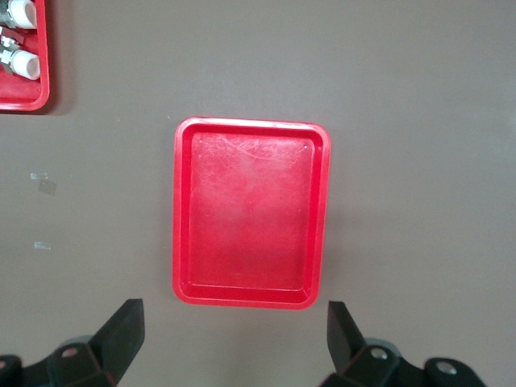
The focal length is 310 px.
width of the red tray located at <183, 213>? around 26.7 cm
